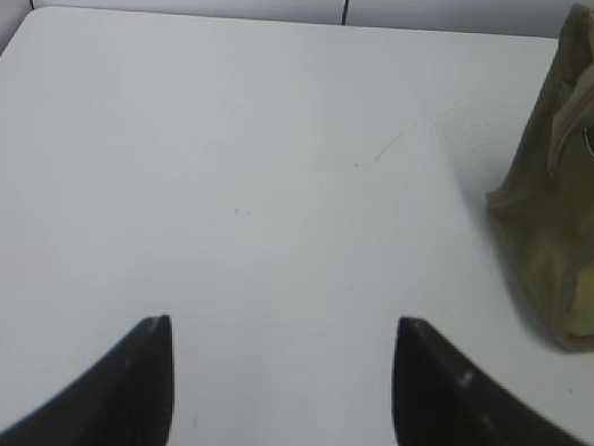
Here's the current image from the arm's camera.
Q: How far into the scene is the bag at (579, 181), counting from the camera? Measure in centimetres. A rough figure will do.
A: approx. 40 centimetres
Q: Less than 30 centimetres from the camera: is that where the spot at (46, 80) is?
A: no
Q: Where along the depth axis is the spot at (220, 45), counting from the camera? Measure in centimetres. A rough figure will do.
A: approx. 63 centimetres
Q: Guess how far the spot at (535, 225) is from the lens. Measure in centimetres. A rough figure will do.
A: approx. 45 centimetres
Q: Please verify whether the lens is less than 60 centimetres from the spot at (572, 111).
A: yes
Q: Could you estimate how far the spot at (302, 224) is from the camera? Measure in centimetres. A rough figure will do.
A: approx. 47 centimetres
Q: From the camera, how far is the spot at (295, 81)? Measure in centimetres. A rough figure will do.
A: approx. 60 centimetres
